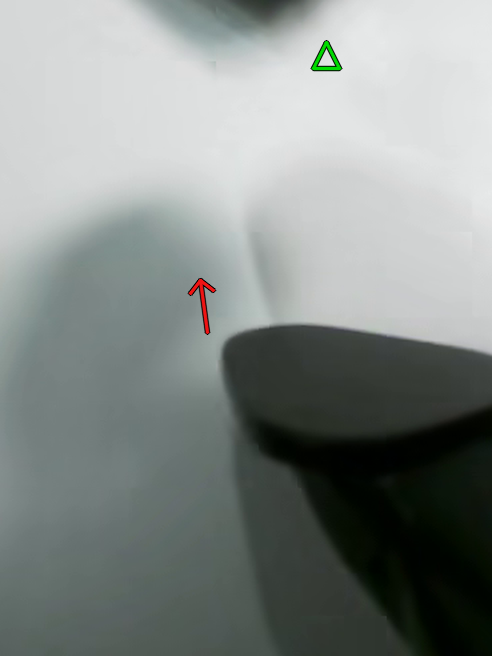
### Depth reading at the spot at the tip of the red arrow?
142mm

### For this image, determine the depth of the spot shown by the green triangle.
154mm

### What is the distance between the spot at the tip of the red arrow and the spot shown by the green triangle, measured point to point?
59mm

